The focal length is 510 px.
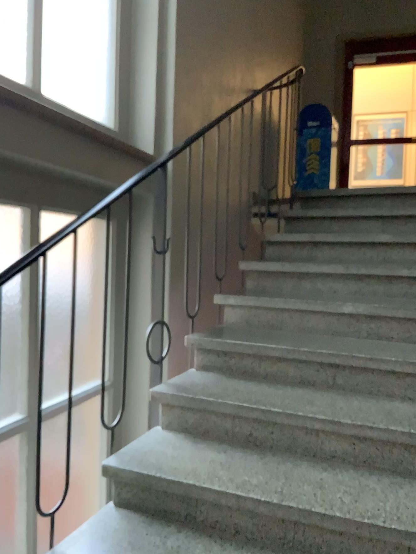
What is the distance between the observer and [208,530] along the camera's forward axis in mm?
1554

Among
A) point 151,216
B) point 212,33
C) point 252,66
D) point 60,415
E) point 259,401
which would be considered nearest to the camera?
point 259,401

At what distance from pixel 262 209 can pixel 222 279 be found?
25.6 inches

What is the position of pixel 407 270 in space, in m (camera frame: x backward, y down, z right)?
(-2.50, -0.03, 0.98)

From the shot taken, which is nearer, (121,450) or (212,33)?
(121,450)

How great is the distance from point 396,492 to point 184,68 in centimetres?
234

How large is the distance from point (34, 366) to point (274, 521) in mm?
1021

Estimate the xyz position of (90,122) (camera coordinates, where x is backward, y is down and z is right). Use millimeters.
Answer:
(-2035, -624, -473)

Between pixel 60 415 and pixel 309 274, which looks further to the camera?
pixel 309 274

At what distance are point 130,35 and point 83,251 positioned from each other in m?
1.50

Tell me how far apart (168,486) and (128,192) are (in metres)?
1.05

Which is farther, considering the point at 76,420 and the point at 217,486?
the point at 76,420

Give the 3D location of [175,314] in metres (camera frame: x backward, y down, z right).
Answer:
(-2.86, 0.21, -0.19)

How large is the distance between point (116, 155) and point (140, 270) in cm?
59

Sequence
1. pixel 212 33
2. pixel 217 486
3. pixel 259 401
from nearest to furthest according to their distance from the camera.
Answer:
1. pixel 217 486
2. pixel 259 401
3. pixel 212 33

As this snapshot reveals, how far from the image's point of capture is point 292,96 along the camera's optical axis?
4052mm

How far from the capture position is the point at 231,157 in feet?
9.61

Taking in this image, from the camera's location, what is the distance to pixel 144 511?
166 cm

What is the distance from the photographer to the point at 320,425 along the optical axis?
5.64 feet

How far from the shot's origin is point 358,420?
66.8 inches

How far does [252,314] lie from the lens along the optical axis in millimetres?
2482

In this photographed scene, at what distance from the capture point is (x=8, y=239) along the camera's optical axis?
1906mm

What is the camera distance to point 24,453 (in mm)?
1764
